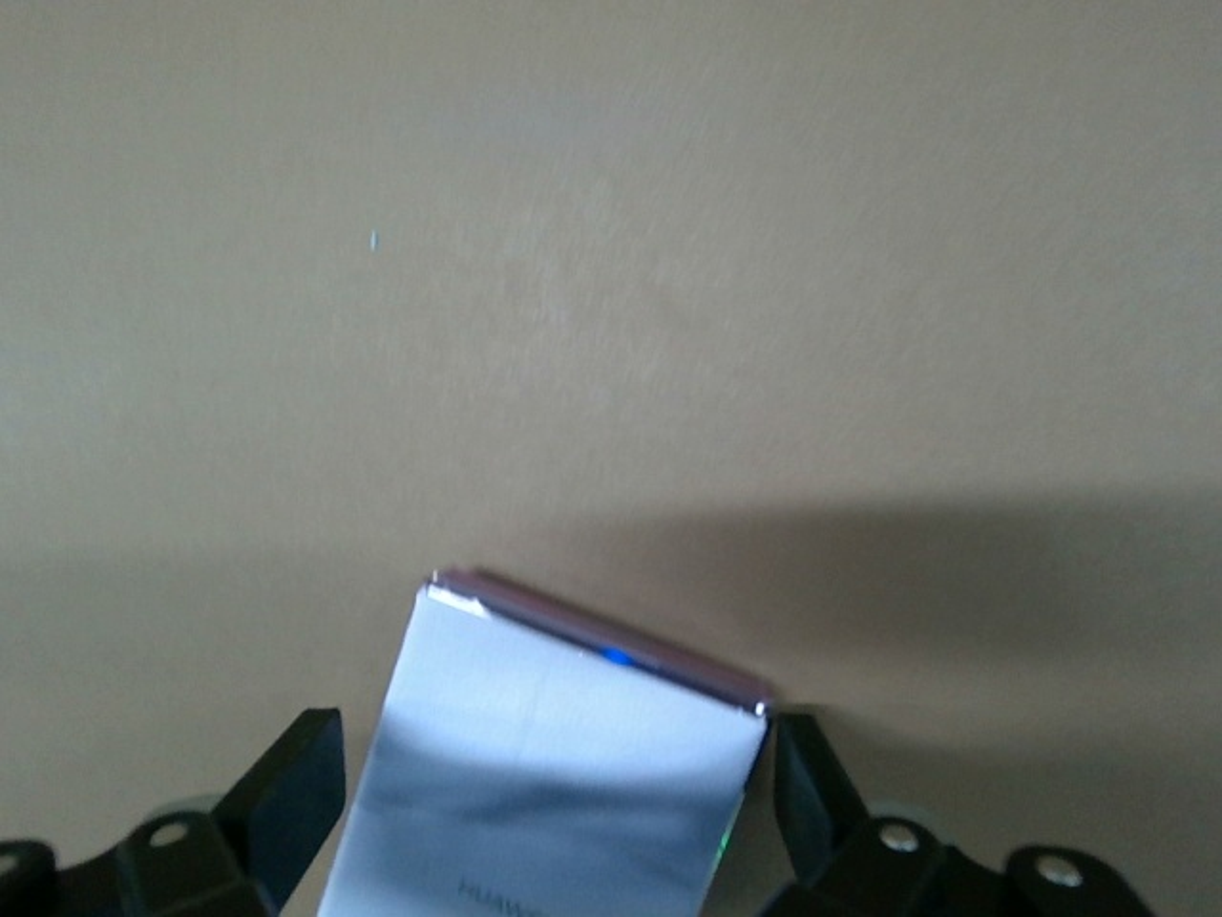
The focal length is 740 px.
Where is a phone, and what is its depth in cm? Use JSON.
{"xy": [558, 768], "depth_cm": 14.3}
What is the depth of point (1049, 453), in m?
0.143
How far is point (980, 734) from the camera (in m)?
0.146
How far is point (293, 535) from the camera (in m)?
0.172
